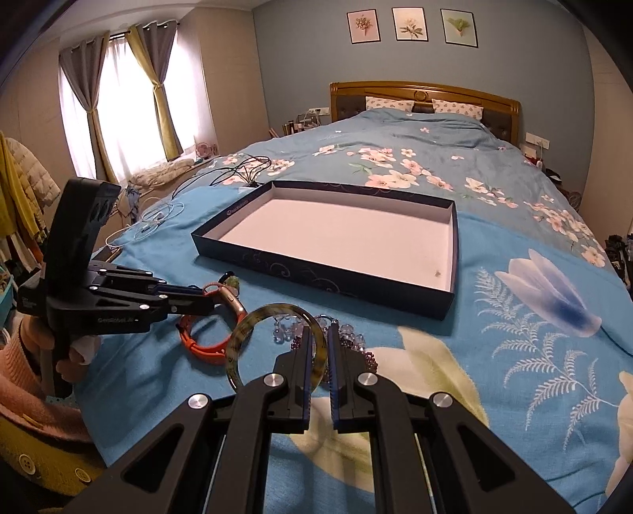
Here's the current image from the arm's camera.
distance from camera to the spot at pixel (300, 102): 2.23 metres.
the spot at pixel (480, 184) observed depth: 0.67 metres.
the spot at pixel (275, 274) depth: 0.24 metres.
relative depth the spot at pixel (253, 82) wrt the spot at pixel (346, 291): 1.92 metres.
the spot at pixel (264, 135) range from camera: 2.61 metres.
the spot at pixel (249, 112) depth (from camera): 2.29 metres.
